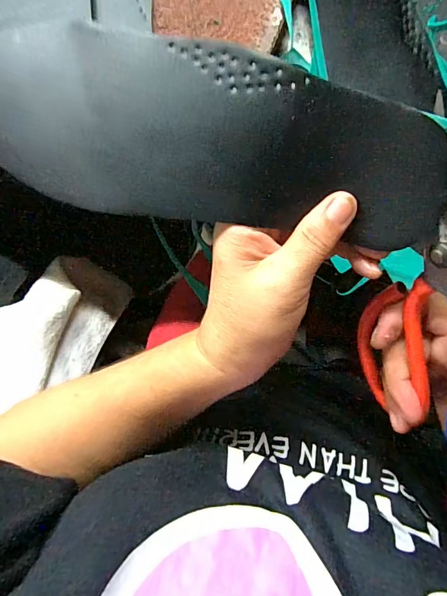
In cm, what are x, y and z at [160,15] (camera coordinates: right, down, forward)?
(-4.4, -20.1, 27.4)

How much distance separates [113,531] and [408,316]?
185mm

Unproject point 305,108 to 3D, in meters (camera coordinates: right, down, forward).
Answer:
(0.040, -0.092, 0.184)

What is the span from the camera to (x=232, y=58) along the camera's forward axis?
0.598 feet

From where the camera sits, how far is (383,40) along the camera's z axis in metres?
0.277

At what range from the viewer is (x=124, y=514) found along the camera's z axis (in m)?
0.217

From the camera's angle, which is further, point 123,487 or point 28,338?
point 28,338

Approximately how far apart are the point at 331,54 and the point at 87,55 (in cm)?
17.0

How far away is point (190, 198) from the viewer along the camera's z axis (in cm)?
20.8

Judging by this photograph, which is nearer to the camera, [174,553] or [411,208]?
[411,208]

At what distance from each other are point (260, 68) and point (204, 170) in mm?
56

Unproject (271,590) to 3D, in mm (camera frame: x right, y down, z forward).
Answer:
(24, 136, 200)

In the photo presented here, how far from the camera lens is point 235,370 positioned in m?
0.224

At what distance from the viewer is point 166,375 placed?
0.802 ft

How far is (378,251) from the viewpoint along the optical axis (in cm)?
20.1

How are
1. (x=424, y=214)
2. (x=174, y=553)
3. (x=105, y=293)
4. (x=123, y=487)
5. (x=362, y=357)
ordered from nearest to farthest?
(x=424, y=214) < (x=174, y=553) < (x=123, y=487) < (x=362, y=357) < (x=105, y=293)

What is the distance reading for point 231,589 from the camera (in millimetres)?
196

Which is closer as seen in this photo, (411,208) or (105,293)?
(411,208)

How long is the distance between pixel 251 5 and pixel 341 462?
13.07 inches

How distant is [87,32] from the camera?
210 millimetres

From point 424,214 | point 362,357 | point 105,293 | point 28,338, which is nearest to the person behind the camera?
point 424,214

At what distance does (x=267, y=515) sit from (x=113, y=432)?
10.5 centimetres

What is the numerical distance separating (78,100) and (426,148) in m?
0.180
